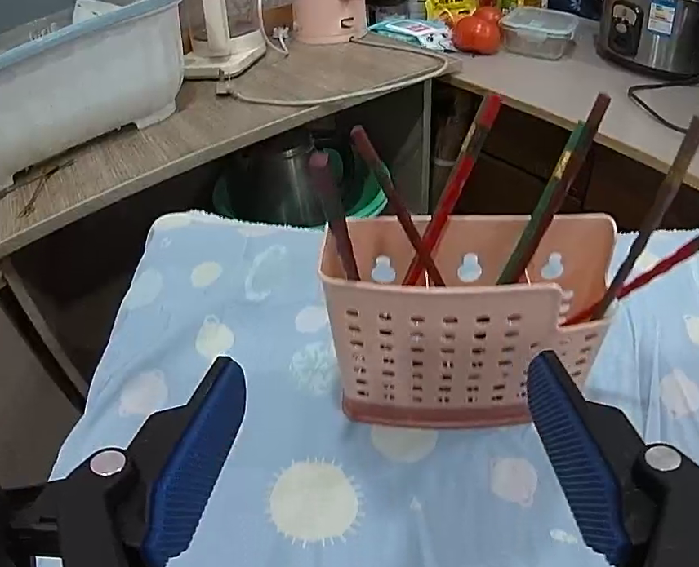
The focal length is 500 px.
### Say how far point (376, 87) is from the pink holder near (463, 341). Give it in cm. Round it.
~52 centimeters

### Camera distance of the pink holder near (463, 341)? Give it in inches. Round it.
~12 inches

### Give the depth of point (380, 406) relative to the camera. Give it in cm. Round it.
~36 centimeters

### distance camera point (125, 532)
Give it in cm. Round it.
~7 centimeters

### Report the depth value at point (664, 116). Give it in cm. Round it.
~67 centimeters

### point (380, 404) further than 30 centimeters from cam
yes

